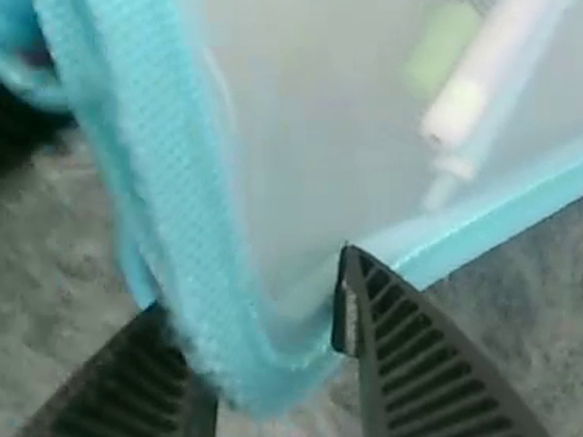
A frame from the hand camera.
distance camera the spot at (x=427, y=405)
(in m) The spot at (x=427, y=405) sits about 0.097 m away.
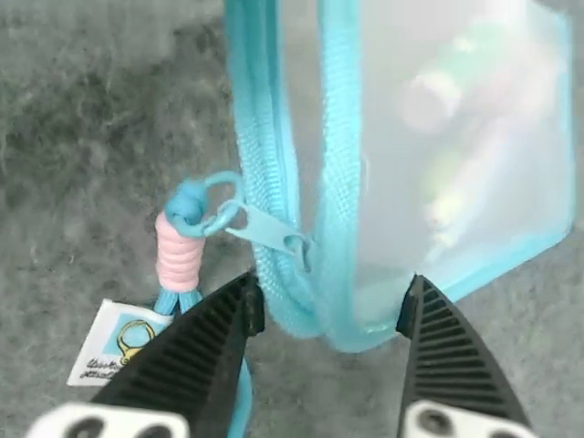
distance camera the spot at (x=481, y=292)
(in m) The spot at (x=481, y=292) sits about 0.225 m away.
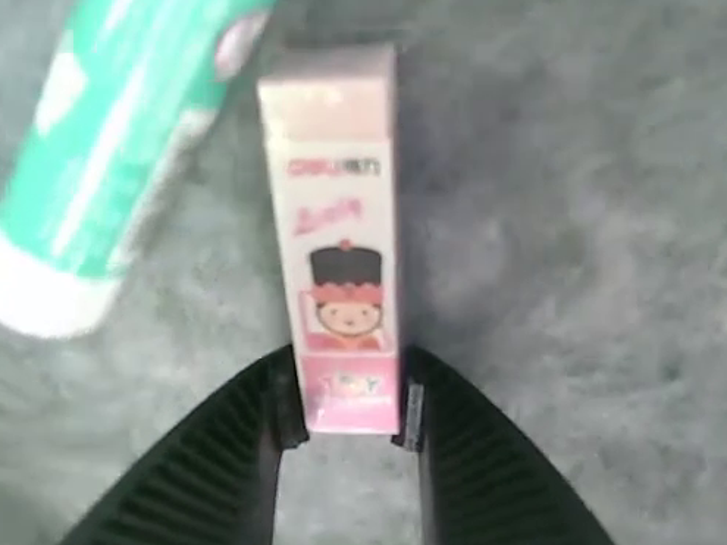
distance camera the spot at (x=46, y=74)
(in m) The spot at (x=46, y=74) sits about 0.094 m away.
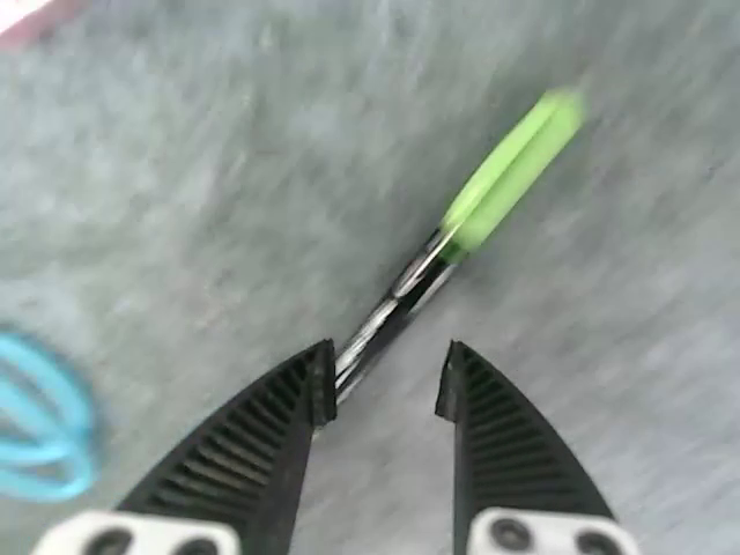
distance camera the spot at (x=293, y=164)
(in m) The spot at (x=293, y=164) sits about 0.133 m away.
